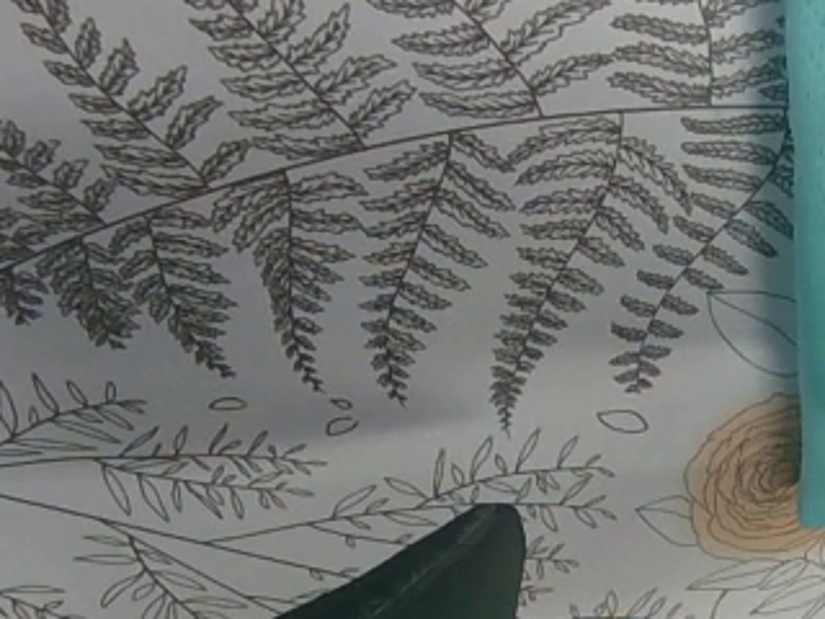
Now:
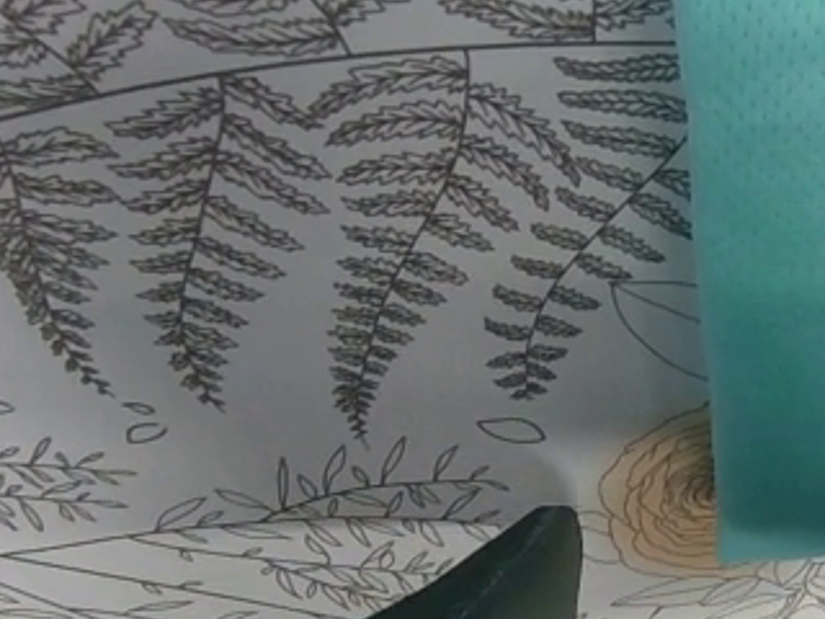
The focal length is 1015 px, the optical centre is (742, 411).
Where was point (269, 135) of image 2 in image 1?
[476, 177]
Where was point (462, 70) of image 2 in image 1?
[617, 127]
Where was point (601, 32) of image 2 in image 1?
[715, 99]
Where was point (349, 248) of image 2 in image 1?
[520, 265]
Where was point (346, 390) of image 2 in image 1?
[500, 386]
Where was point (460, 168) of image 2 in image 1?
[607, 201]
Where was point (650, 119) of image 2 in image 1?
[744, 163]
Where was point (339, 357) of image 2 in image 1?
[499, 357]
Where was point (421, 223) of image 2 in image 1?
[574, 244]
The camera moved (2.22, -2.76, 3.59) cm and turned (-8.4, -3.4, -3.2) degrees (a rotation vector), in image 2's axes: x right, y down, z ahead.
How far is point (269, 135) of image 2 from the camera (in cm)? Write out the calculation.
Same point in image 1: (476, 177)
Lens distortion: small
Corrected for the turn = (476, 177) rotated by (8.4, 3.4, 3.2) degrees = (547, 4)
Parallax in x = 547 - 269 = 278 px
Pixels from centre = 547 - 742 = -195 px
Depth = (focal length × move right - pixels from centre × move ahead) / parallax = (1015 × 2.22 - (-195) × 3.59) / 278 = (2253.3 - (-700.05)) / 278 = 2953.35 / 278 = 10.6 cm
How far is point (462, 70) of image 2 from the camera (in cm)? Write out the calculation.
Same point in image 1: (617, 127)
Lens distortion: small
Corrected for the turn = (617, 127) rotated by (8.4, 3.4, 3.2) degrees = (694, -45)
Parallax in x = 694 - 462 = 232 px
Pixels from centre = 694 - 742 = -48 px
Depth = (focal length × move right - pixels from centre × move ahead) / parallax = (1015 × 2.22 - (-48) × 3.59) / 232 = (2253.3 - (-172.32)) / 232 = 2425.62 / 232 = 10.5 cm
